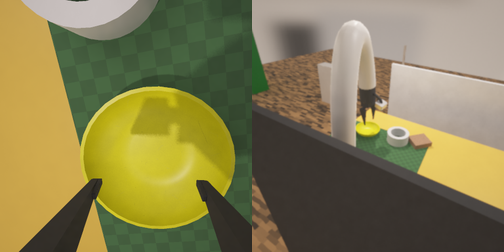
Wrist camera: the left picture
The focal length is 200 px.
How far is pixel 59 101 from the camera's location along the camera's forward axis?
196 mm

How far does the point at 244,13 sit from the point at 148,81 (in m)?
0.09

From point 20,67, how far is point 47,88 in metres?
0.03

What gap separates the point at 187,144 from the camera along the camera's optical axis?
0.591 ft

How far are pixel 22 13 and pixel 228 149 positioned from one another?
0.691 feet

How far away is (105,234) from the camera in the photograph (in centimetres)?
22.9

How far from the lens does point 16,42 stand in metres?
0.19

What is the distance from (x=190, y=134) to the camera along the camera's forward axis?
17.6cm

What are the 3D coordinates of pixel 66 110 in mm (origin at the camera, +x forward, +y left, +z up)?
(198, 58, 15)

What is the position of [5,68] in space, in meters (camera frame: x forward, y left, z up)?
(0.197, 0.114, 0.055)

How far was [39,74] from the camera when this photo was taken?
19.3cm

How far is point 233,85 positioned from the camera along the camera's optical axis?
6.44 inches

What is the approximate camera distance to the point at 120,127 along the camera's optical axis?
0.603 feet

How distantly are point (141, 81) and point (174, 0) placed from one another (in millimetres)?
69

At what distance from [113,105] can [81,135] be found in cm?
5.9

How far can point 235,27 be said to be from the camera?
152 millimetres

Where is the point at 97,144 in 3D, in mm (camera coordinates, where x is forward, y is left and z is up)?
(181, 26, -17)
